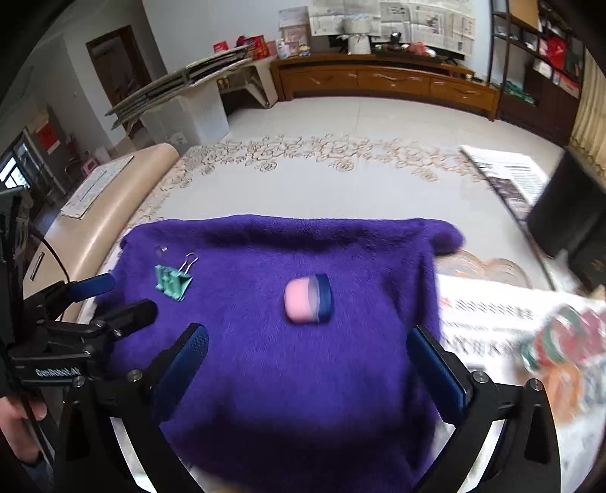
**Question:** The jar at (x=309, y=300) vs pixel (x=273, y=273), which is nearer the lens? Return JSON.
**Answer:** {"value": "jar at (x=309, y=300)"}

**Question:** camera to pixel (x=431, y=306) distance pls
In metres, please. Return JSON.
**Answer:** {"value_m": 0.135}

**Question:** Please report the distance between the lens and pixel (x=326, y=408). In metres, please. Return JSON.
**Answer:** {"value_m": 0.136}

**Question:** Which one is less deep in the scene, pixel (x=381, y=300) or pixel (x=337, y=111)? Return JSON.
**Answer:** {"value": "pixel (x=381, y=300)"}

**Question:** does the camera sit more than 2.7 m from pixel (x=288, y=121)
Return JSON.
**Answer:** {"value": false}

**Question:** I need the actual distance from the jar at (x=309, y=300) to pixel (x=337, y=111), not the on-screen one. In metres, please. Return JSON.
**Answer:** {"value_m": 1.560}

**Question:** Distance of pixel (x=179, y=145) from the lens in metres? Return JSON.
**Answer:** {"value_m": 1.248}

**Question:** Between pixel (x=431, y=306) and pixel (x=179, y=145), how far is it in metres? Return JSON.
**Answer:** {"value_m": 1.652}

